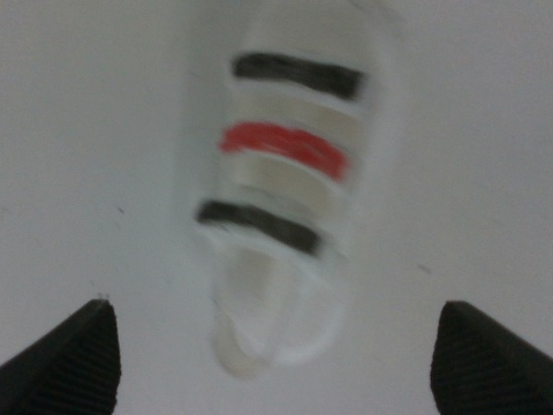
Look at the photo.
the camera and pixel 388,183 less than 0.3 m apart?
Yes.
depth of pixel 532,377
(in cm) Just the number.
8.7
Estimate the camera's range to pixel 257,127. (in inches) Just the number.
7.4
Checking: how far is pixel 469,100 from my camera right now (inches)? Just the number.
6.8
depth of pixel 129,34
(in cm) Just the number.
20.7
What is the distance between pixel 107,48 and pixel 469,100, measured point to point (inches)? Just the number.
5.5
